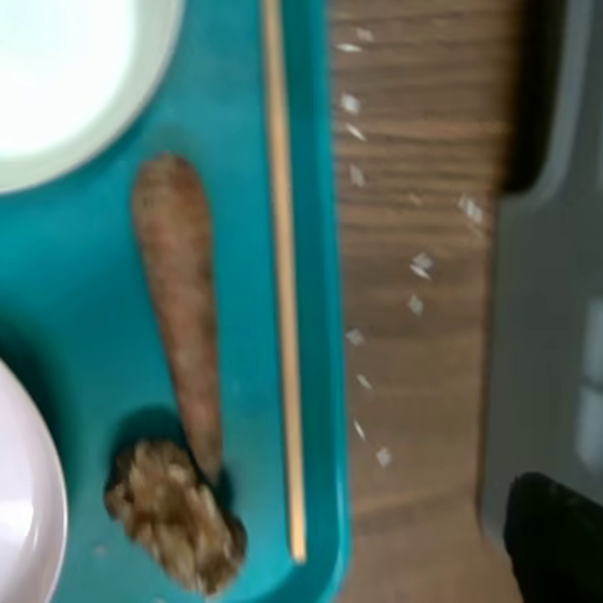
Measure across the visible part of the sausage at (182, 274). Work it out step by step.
Real size ≈ 12.0 cm
Edge pixels: (159, 156), (221, 466)
Size in the image = √((221 - 159)² + (466 - 156)²) = 316 px
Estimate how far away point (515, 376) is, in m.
0.23
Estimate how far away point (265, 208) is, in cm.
21.1
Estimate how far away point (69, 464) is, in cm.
21.7
